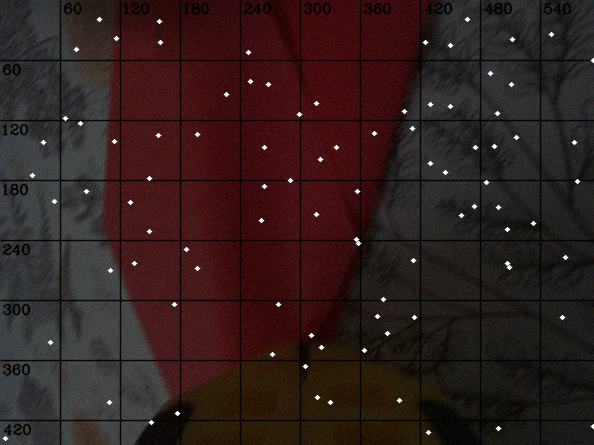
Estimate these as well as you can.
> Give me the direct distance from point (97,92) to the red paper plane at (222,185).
6.8 centimeters
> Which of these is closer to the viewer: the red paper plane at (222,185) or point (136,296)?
the red paper plane at (222,185)
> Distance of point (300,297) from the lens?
9.0 centimeters
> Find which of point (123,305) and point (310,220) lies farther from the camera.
point (123,305)
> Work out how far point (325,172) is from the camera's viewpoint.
8.0 centimeters
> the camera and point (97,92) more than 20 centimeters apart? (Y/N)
N
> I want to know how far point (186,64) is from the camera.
9.1 centimeters
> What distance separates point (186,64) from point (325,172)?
4.6 centimeters
